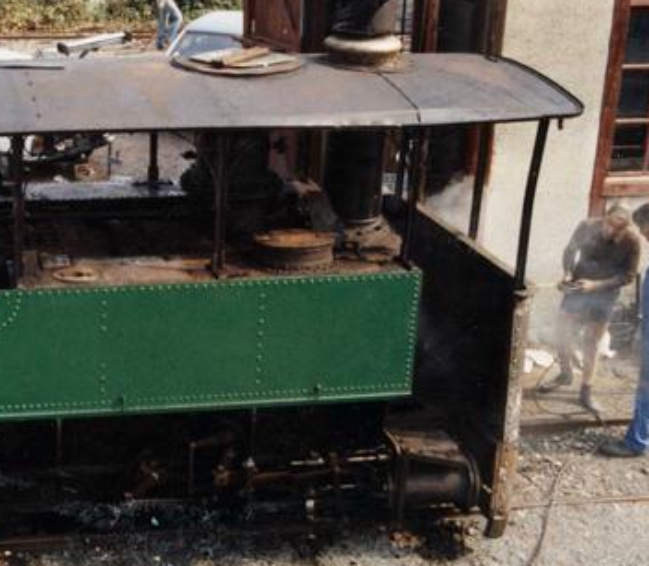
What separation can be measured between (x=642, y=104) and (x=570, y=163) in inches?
34.9

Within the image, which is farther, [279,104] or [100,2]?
[100,2]

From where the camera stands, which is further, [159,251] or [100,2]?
[100,2]

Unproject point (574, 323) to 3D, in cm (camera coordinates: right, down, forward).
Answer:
(197, 31, 952)

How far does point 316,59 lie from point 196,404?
2417 millimetres

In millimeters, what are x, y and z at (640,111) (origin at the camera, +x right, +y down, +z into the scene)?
(2800, -1530, 10600)

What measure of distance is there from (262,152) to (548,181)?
346 cm

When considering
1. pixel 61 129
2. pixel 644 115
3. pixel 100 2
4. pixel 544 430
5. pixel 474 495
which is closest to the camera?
pixel 61 129

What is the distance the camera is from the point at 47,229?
24.5 feet

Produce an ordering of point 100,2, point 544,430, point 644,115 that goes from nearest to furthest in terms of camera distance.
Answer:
point 544,430 < point 644,115 < point 100,2

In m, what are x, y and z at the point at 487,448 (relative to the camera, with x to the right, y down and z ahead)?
(0.98, 1.00, 7.26)

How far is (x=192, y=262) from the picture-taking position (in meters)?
6.93

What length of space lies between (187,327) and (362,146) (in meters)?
1.77

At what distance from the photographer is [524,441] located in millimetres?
8881

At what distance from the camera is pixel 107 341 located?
6.42 meters

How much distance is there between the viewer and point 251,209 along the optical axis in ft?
25.1

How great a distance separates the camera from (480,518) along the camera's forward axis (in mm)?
7758

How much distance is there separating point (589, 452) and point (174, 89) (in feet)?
14.0

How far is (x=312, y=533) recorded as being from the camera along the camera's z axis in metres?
7.24

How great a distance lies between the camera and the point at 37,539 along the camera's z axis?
6916mm

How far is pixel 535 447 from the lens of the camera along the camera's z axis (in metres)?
8.80

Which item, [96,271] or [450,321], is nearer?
[96,271]

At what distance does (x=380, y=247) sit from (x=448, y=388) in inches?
44.3
